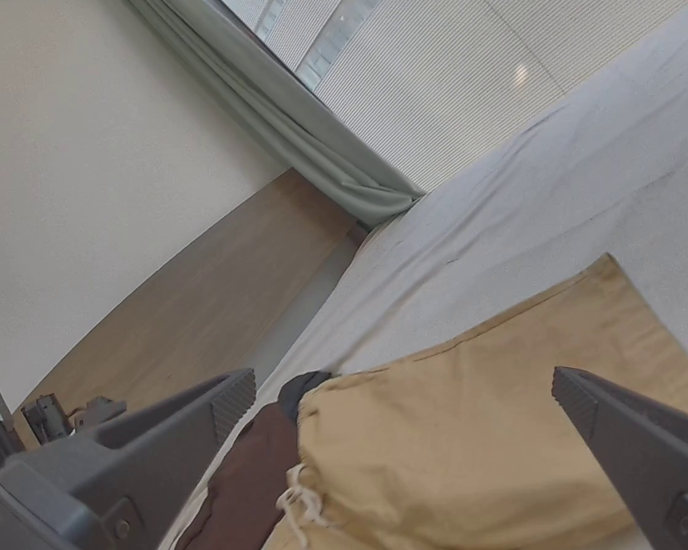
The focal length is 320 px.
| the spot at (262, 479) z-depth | 47.0cm |
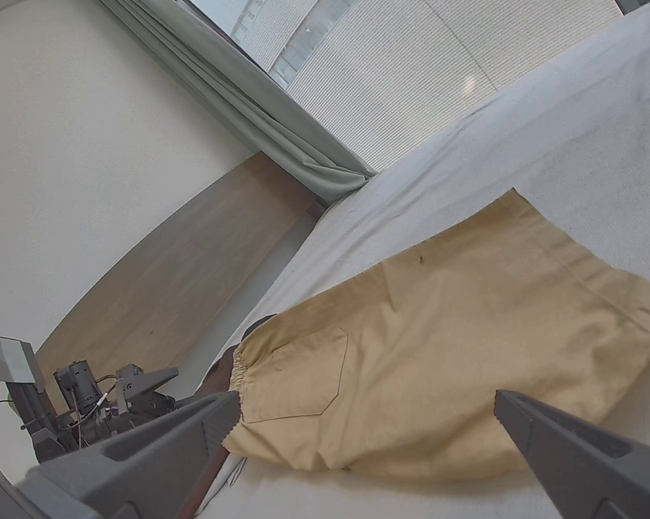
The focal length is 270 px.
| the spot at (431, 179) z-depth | 56.9cm |
